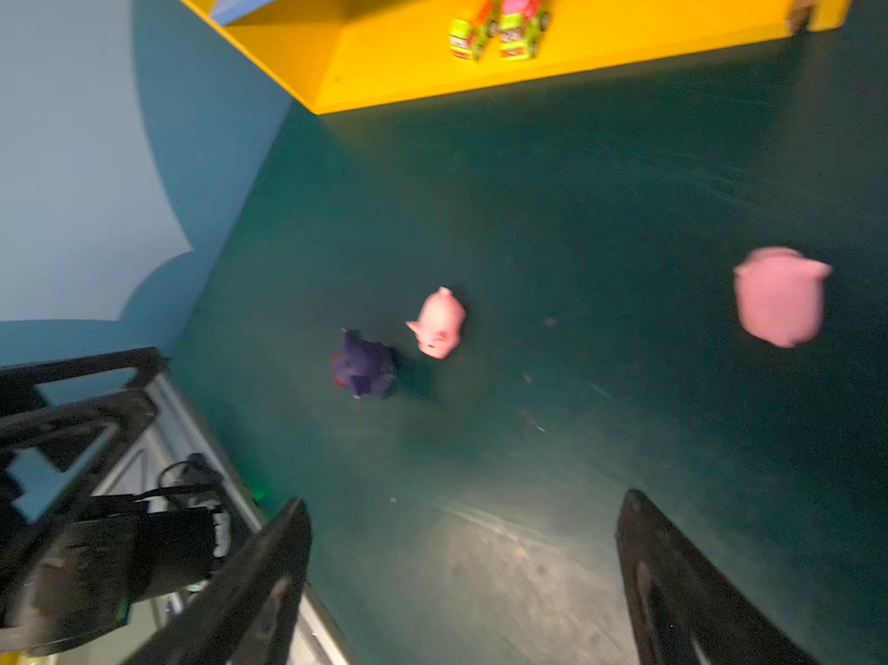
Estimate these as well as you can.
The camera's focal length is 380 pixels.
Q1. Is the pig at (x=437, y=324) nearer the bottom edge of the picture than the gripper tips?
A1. no

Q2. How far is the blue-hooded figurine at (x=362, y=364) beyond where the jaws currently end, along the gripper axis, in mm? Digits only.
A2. 168

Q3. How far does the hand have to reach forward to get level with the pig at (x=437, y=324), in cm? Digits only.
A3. 19

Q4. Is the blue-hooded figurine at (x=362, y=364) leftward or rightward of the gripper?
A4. left

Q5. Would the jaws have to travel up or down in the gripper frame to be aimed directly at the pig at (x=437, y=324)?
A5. down

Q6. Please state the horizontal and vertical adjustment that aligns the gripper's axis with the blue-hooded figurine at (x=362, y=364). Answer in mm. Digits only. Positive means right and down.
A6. (-64, 78)

